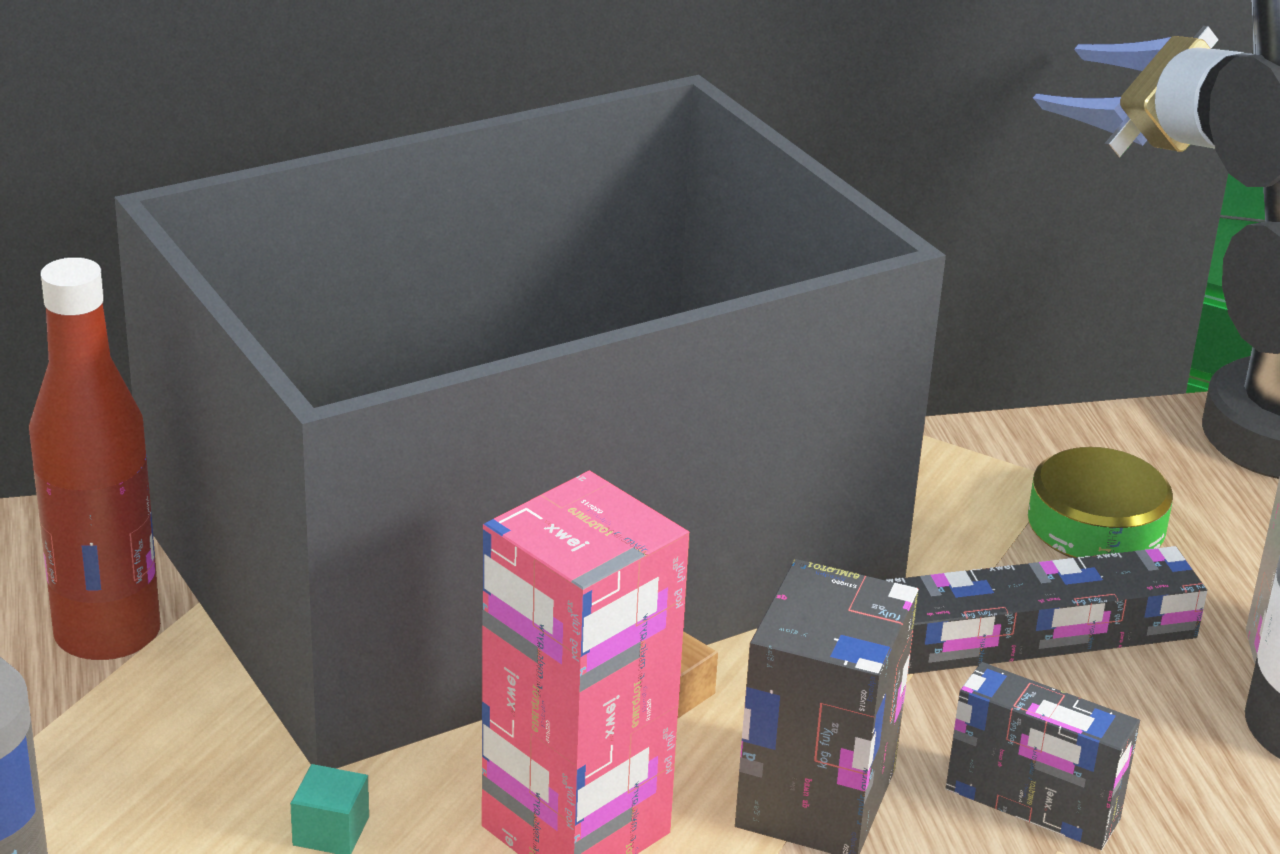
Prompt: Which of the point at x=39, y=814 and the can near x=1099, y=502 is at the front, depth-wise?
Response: point at x=39, y=814

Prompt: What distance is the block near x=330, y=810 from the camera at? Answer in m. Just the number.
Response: 1.19

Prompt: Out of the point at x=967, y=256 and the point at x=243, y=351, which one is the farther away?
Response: point at x=967, y=256

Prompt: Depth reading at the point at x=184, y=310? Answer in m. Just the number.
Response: 1.26

